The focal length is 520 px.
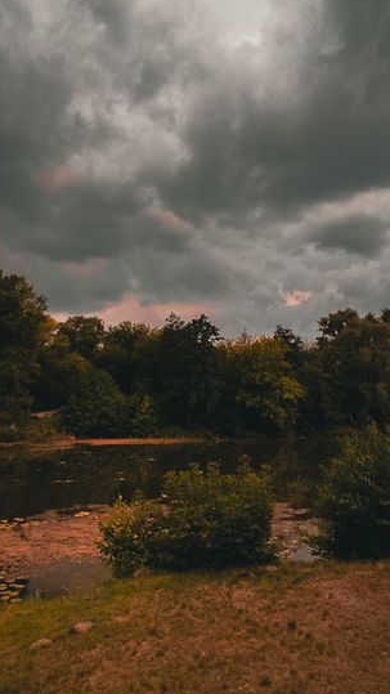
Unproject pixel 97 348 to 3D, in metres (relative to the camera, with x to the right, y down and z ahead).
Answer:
(-11.67, 0.15, 62.21)

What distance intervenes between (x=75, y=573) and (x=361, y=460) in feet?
20.0

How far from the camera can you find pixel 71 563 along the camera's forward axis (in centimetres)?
1159

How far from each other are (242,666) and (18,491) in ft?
54.4

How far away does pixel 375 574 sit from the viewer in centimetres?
825

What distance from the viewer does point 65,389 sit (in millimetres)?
49834

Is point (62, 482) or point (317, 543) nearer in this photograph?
point (317, 543)

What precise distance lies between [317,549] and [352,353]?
50.0 m

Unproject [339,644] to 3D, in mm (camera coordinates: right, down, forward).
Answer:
(1614, 3317, 6199)

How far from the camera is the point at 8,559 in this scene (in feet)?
39.2

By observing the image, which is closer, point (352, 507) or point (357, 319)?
point (352, 507)

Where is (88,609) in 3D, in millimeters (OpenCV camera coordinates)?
(-1555, 3796, 7949)

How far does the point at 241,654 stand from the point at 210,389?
41259 millimetres

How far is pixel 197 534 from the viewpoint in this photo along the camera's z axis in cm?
911

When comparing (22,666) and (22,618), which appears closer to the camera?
(22,666)

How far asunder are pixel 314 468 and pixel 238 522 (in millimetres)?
19475

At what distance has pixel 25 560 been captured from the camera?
1185 centimetres

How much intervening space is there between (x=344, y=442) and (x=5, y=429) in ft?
110

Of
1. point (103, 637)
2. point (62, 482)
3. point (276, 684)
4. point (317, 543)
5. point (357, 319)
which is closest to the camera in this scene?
point (276, 684)

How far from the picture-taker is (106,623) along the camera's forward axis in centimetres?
725

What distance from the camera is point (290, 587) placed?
7993mm

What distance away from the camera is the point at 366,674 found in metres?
5.53

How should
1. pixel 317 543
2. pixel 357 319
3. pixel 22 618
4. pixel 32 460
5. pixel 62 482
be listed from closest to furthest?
1. pixel 22 618
2. pixel 317 543
3. pixel 62 482
4. pixel 32 460
5. pixel 357 319
